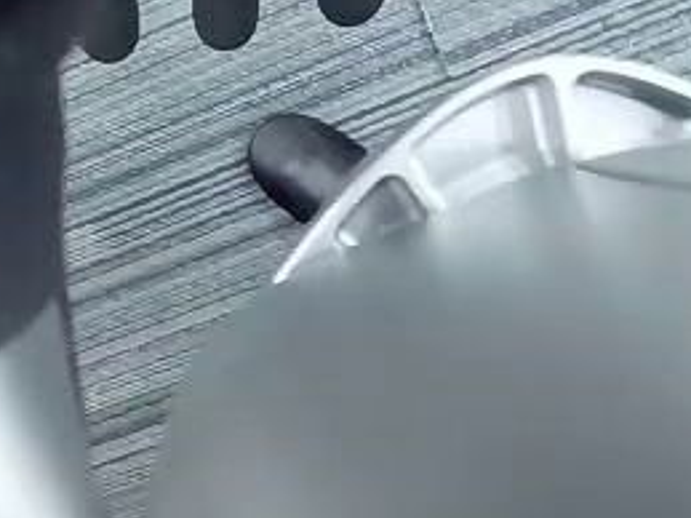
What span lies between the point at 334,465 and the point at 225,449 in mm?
41

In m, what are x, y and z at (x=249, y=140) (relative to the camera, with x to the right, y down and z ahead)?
(-0.070, -0.088, 0.594)

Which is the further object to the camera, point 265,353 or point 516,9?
point 516,9

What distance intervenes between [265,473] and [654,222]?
72 millimetres

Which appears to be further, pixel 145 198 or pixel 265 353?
pixel 145 198

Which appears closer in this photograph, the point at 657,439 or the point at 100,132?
the point at 657,439

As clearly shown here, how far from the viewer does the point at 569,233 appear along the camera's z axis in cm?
16.6

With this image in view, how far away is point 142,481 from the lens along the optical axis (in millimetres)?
601

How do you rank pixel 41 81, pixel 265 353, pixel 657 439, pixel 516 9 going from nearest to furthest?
1. pixel 41 81
2. pixel 657 439
3. pixel 265 353
4. pixel 516 9

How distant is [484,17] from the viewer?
23.09 inches

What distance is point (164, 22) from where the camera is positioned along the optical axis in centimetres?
58.5

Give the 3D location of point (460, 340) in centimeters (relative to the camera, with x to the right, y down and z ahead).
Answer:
(1.7, 1.2, 13.4)

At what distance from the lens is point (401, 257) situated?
166 millimetres

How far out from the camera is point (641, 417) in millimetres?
82

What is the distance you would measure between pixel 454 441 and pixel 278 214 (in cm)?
52.3

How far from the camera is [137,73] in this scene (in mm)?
589

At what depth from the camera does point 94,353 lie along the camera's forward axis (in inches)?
23.44

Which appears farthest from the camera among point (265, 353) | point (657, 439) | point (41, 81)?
point (265, 353)

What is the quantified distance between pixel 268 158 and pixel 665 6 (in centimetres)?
27.8

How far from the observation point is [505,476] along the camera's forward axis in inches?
3.03

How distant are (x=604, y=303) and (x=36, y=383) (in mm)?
66

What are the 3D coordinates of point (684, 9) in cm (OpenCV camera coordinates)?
(21.6, -16.6, 58.9)

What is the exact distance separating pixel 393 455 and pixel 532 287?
0.236 ft
